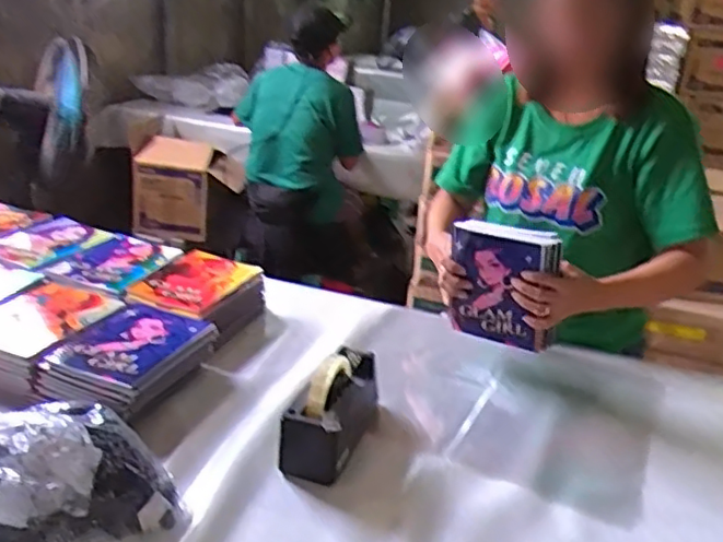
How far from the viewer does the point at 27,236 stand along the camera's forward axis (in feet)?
3.959

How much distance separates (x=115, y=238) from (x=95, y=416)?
0.540 meters

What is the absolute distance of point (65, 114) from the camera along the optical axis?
195.9 centimetres

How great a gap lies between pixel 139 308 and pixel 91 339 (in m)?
0.100

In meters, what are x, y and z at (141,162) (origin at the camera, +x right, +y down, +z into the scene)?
(-0.764, -0.378, 2.338)

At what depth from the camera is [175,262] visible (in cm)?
120.0

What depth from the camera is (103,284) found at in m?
1.136

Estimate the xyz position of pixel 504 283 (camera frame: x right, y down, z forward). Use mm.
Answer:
(220, 19, 1031)

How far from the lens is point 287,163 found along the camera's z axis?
2.149m

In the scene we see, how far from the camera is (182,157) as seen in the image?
91.78 inches

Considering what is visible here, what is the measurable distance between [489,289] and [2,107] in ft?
4.509

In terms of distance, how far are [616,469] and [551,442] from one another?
0.092 meters

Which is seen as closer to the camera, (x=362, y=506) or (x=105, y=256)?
(x=362, y=506)

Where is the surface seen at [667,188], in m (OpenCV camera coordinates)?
(0.498, -0.134, 1.094)

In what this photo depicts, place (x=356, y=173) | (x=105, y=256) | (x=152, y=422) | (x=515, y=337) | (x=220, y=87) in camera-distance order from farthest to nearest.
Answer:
(x=220, y=87)
(x=356, y=173)
(x=105, y=256)
(x=515, y=337)
(x=152, y=422)

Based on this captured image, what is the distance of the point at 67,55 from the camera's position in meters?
1.965

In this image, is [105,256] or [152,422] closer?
[152,422]

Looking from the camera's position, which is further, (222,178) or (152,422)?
(222,178)

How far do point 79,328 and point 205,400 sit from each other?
0.219 m

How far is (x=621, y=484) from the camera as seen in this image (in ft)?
2.907

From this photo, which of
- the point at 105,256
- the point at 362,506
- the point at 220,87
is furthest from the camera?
the point at 220,87

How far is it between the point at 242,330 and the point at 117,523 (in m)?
0.485

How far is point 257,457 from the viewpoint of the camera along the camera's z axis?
2.785 feet
